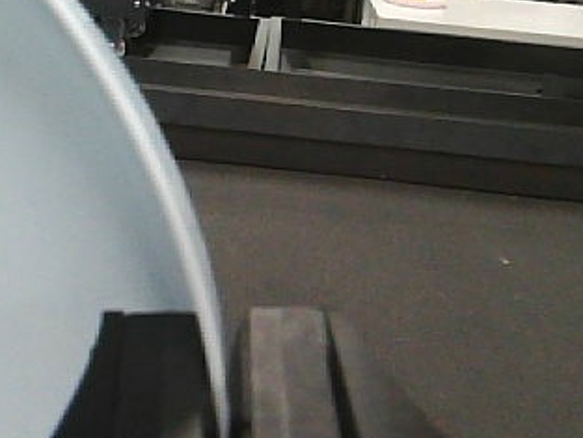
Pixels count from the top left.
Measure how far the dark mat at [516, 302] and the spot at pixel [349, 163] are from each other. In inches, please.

12.8 inches

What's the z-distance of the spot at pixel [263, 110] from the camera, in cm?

107.4 centimeters

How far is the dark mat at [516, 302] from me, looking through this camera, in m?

0.836 meters

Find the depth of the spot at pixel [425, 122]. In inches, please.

42.3 inches

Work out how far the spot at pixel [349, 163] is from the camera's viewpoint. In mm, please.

1102 millimeters

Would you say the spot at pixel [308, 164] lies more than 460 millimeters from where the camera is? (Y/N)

Y

